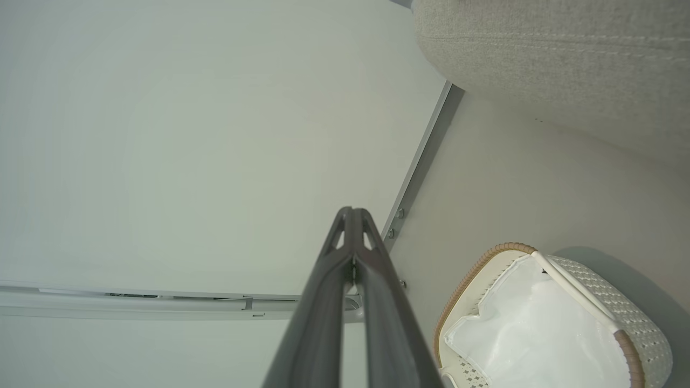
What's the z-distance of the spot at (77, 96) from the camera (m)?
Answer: 0.524 m
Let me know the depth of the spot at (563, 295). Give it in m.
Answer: 0.374 m
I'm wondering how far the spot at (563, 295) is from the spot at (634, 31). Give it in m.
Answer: 0.383 m
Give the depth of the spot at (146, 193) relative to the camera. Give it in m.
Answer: 0.663 m
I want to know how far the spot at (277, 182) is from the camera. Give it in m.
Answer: 0.726 m
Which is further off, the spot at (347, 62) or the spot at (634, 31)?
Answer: the spot at (347, 62)
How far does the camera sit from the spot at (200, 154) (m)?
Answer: 0.646 m
